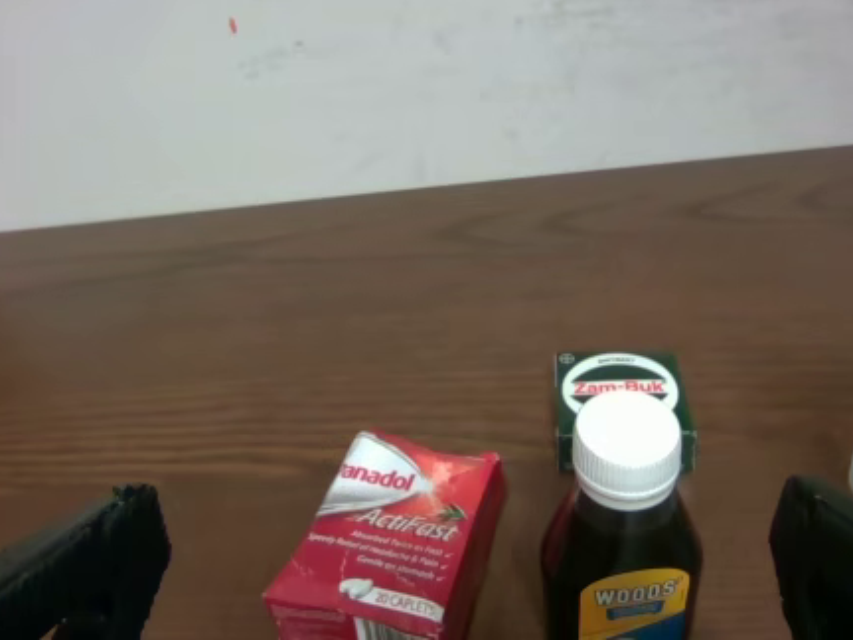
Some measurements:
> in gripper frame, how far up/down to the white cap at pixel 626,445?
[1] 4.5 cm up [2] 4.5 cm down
[2] 4.5 cm down
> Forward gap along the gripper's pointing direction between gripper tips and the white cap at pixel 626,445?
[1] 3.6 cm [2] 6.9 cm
[2] 6.9 cm
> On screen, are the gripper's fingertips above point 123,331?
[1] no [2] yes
[1] no
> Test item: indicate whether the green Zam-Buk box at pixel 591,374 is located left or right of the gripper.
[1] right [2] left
[1] right
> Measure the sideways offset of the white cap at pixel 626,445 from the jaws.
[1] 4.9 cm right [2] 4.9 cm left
[1] 4.9 cm right
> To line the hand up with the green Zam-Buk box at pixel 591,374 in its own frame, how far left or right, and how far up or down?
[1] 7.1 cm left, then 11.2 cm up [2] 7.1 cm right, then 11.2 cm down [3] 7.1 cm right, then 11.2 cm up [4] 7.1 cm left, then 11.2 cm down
[2] 7.1 cm right, then 11.2 cm down
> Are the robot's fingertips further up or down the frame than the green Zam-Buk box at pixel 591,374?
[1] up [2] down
[2] down
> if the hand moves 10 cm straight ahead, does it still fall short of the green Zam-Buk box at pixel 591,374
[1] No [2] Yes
[2] Yes
